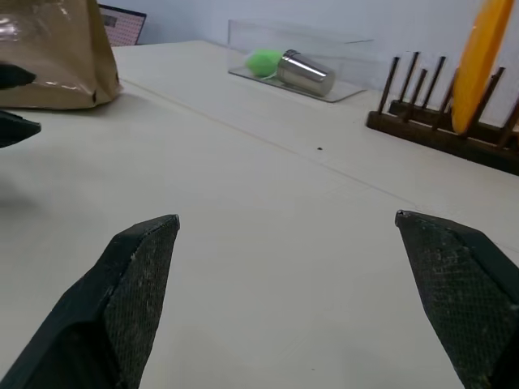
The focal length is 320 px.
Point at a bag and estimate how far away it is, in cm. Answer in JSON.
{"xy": [53, 38], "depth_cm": 36.3}
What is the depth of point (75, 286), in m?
0.063
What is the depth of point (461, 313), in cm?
7.1
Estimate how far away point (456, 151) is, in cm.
39.4
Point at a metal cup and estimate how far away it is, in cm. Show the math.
Position in the image: (300, 72)
Edge pixels: (279, 61), (332, 88)
Span in pixels = √((332 - 279)² + (88 - 61)²) = 59 px
Physical span ≈ 10.4 cm
Distance = focal length × physical span / span in pixels = 320 × 10.4 / 59 = 56.4 cm
